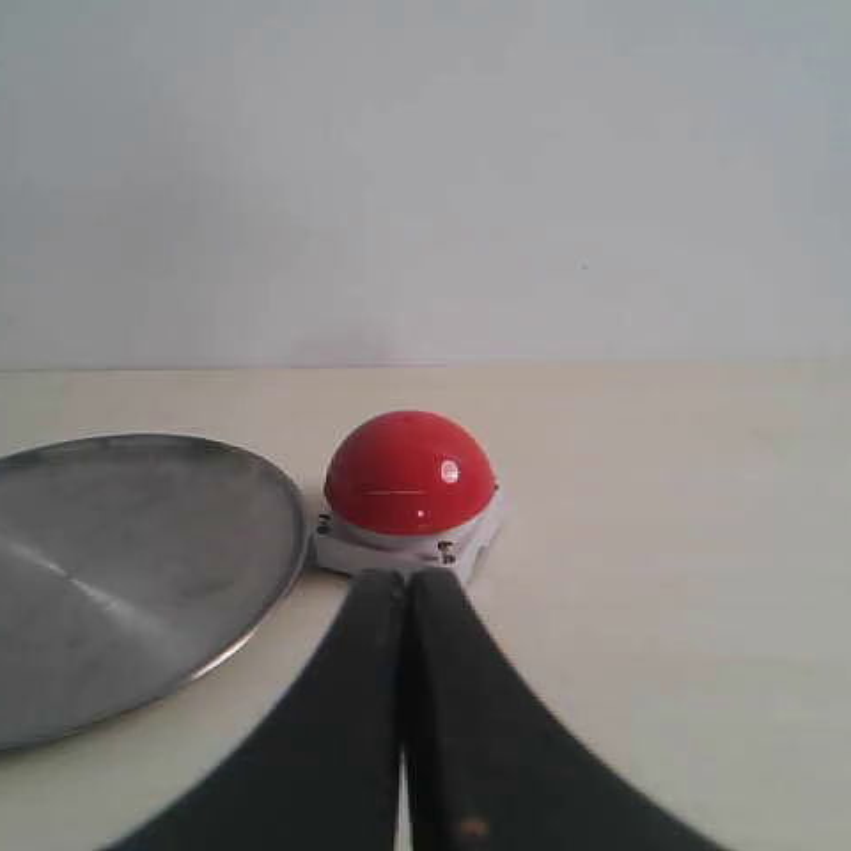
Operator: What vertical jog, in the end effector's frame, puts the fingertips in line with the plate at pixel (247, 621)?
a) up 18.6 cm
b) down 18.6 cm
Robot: b)
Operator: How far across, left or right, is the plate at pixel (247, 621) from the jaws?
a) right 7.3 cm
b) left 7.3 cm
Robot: b)
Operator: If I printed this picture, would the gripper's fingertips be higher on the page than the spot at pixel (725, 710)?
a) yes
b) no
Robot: a)
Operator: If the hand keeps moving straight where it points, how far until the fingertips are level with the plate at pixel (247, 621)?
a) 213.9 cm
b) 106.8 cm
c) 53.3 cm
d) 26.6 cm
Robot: d)
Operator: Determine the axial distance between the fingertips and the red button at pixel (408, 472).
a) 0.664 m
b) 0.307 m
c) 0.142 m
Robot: b)
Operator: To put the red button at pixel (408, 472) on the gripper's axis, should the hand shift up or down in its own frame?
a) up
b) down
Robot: b)
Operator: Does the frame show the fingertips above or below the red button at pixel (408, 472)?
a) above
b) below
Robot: b)
